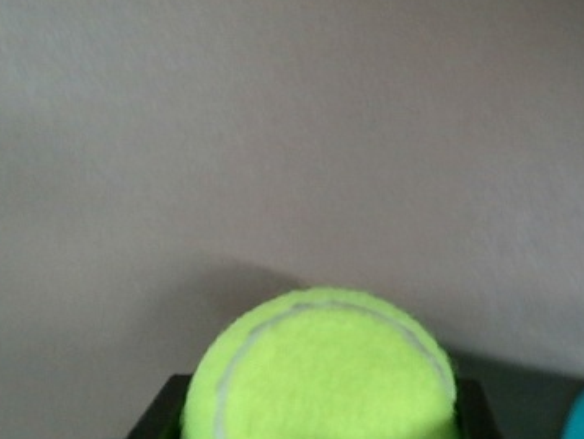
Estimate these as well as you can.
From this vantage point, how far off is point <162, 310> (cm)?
18.5 centimetres
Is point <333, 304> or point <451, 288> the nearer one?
point <333, 304>
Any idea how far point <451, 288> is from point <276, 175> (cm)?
6.2 centimetres
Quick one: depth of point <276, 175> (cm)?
18.5 centimetres
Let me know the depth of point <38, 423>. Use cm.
18.5 centimetres
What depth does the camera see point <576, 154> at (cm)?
18.9 centimetres
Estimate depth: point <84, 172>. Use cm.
18.3 centimetres
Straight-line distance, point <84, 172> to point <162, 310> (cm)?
4.4 centimetres
